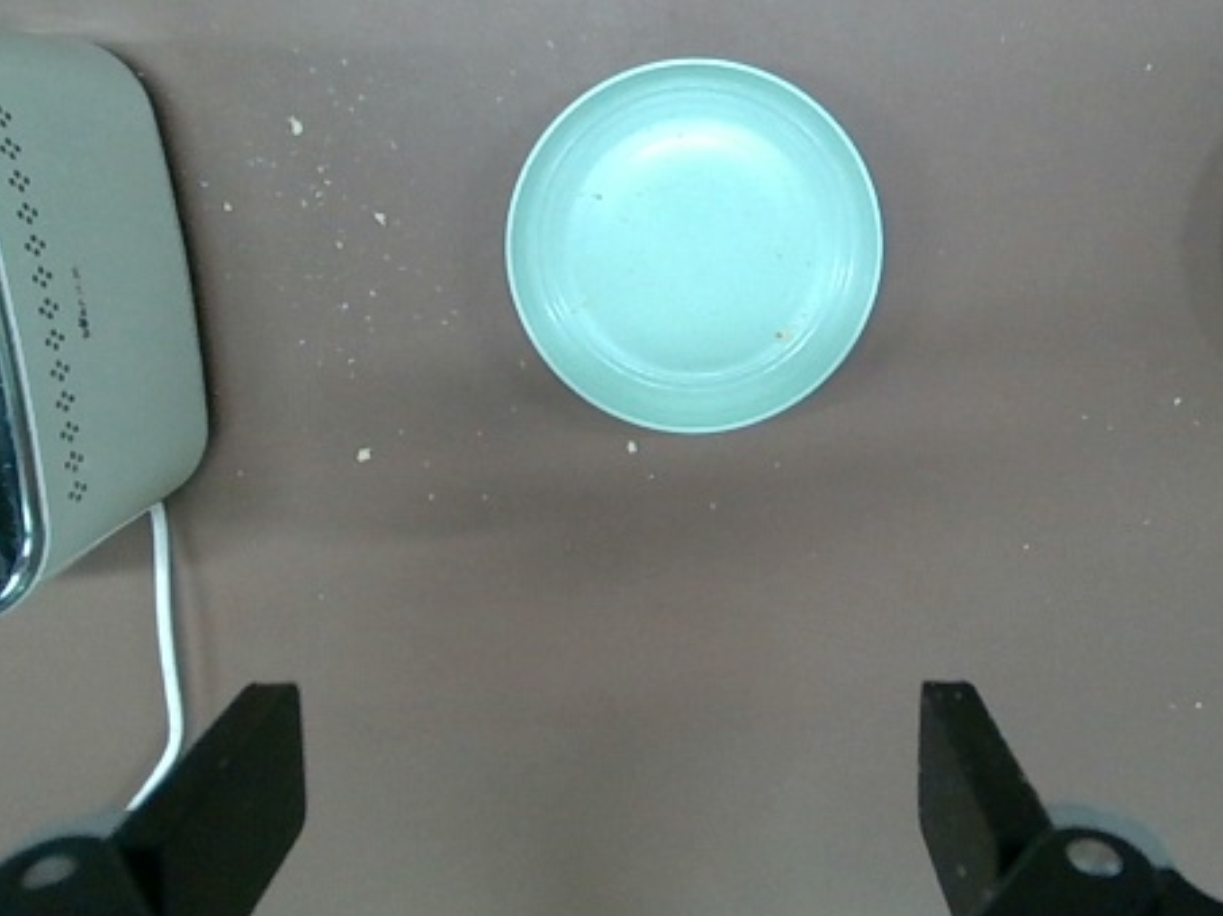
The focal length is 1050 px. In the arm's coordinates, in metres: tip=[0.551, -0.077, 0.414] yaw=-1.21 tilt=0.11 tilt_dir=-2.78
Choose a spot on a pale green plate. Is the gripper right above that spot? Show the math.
Pale green plate: at (697, 247)
Going straight down, the gripper lands at: (662, 276)
Offset right in the picture ≈ 0.020 m
Offset up in the picture ≈ 0.015 m
Picture right, in the arm's axes = (cos(yaw), sin(yaw)) = (cos(-1.21), sin(-1.21)) = (0.353, -0.936)
Picture up, in the arm's axes = (-sin(yaw), cos(yaw)) = (0.936, 0.353)
Move = offset right × picture right + offset up × picture up = 0.020 × (0.353, -0.936) + 0.015 × (0.936, 0.353) = (0.021, -0.013) m
New position = tip + move = (0.551, -0.077) + (0.021, -0.013) = (0.572, -0.090) m
Distance to move = √(0.021² + (-0.013)²) = 0.025 m
Lined up (within 0.02 m)? 0.025 ≥ 0.02, so no
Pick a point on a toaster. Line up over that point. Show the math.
Toaster: at (82, 301)
Going straight down, the gripper lands at: (662, 276)
Offset right in the picture ≈ -0.250 m
Offset up in the picture ≈ 0.013 m (as if seen from straight overhead; perspective puts the point's pixel below the landing spot)
Picture right, in the arm's axes = (cos(yaw), sin(yaw)) = (cos(-1.21), sin(-1.21)) = (0.353, -0.936)
Picture up, in the arm's axes = (-sin(yaw), cos(yaw)) = (0.936, 0.353)
Move = offset right × picture right + offset up × picture up = -0.250 × (0.353, -0.936) + 0.013 × (0.936, 0.353) = (-0.076, 0.239) m
New position = tip + move = (0.551, -0.077) + (-0.076, 0.239) = (0.475, 0.162) m
Distance to move = √((-0.076)² + 0.239²) = 0.251 m
Already lined up (within 0.02 m)? 0.251 ≥ 0.02, so no
